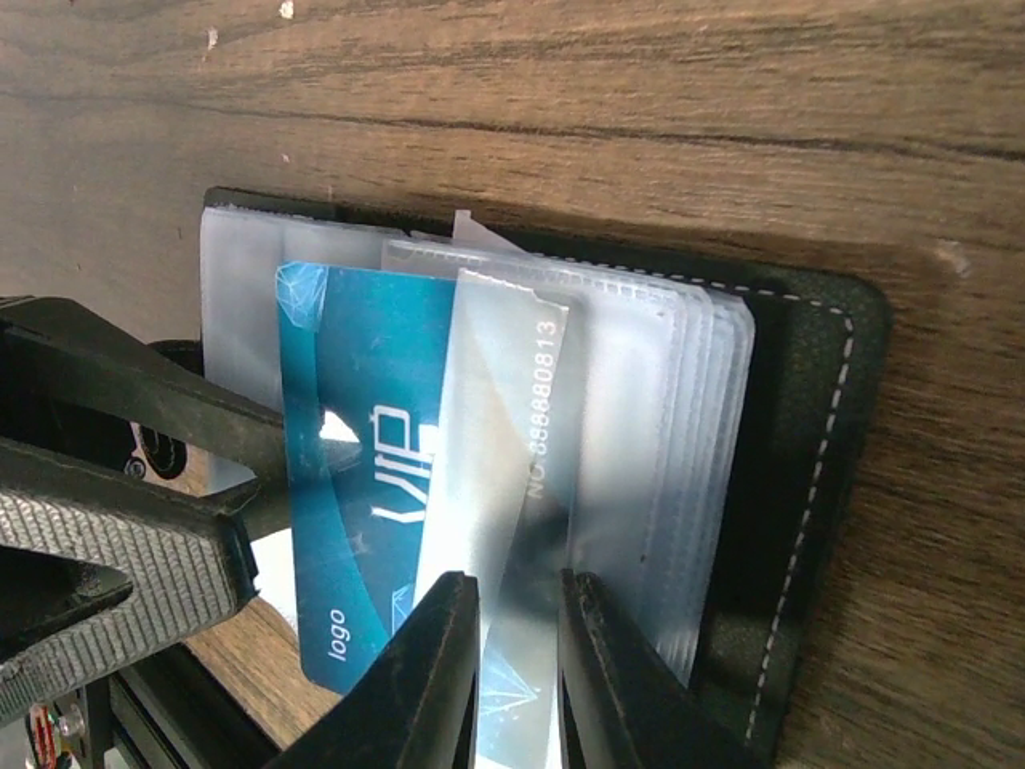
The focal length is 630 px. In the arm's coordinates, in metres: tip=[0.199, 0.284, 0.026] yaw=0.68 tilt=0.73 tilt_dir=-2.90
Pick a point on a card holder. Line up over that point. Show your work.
Card holder: pixel (820, 321)
Going straight down, the gripper lands at: (525, 606)
Error right in the image: about 0.037 m
Error up in the image: about 0.044 m
Image right, in the arm's axes = (cos(yaw), sin(yaw)) = (cos(0.68), sin(0.68)) = (0.778, 0.629)
Image up, in the arm's axes = (-sin(yaw), cos(yaw)) = (-0.629, 0.778)
Move = error right * image right + error up * image up = 0.037 * (0.778, 0.629) + 0.044 * (-0.629, 0.778) = (0.001, 0.058) m
Target = tip + move = (0.199, 0.284) + (0.001, 0.058) = (0.200, 0.342) m
Length of the move = sqrt(0.001^2 + 0.058^2) = 0.058 m
Lined up before the move (within 0.02 m)? 0.058 >= 0.02, so no
